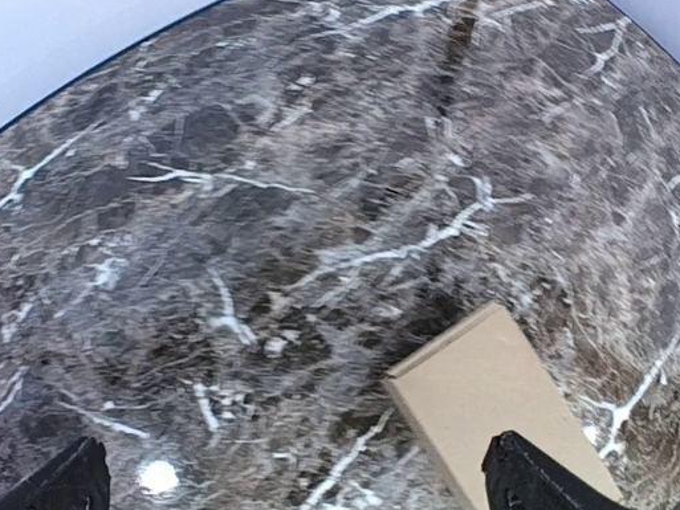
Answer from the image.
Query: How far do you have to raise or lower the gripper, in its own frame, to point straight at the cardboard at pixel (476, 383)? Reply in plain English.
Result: For the arm to point straight at the cardboard at pixel (476, 383), its up/down shift in the gripper frame is 11.0 cm down.
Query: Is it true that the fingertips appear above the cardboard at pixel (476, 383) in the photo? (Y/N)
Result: N.
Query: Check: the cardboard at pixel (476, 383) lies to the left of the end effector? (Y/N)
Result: N
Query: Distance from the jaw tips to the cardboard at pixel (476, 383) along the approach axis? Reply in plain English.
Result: Measured along the approach axis, the fingertips are short of the cardboard at pixel (476, 383) by 13.7 cm.
